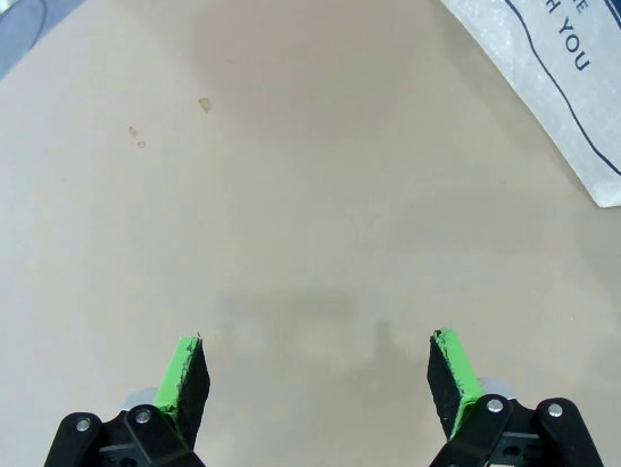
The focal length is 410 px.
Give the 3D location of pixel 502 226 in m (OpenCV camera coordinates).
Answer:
(0.127, -0.006, 0.253)

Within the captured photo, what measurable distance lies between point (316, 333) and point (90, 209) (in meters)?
0.195

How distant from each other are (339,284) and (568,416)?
18.4 centimetres

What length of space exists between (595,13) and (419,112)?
0.141 meters

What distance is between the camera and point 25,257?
285 millimetres

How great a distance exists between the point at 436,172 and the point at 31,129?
1.125 feet

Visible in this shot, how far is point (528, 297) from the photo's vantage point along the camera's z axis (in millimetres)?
243

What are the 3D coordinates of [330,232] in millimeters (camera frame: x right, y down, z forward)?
(13, 0, 268)

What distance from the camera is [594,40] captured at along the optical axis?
0.172 metres

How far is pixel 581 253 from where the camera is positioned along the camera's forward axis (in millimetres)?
243

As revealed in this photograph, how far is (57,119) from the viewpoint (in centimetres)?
30.5

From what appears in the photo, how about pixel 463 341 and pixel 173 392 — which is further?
pixel 463 341

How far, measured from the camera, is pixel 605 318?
0.235 meters

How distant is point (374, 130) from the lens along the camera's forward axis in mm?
276

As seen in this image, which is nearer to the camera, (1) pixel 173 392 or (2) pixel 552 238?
(1) pixel 173 392

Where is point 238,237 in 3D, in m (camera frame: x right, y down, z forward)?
(-0.048, 0.003, 0.274)

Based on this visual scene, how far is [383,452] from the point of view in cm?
23.8

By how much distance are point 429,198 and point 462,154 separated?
3.9 cm

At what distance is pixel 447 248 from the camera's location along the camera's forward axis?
0.847 ft

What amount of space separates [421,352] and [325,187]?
0.124 m
